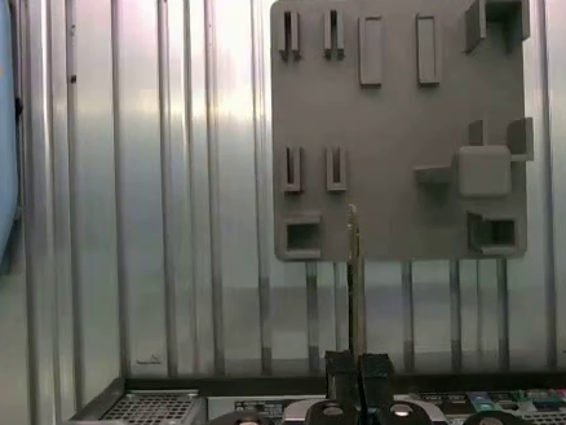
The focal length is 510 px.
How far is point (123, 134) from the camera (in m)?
0.43
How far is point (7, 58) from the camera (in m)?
0.40
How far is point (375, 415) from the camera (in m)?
0.12
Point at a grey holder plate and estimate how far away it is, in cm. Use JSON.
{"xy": [401, 123], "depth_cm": 42.1}
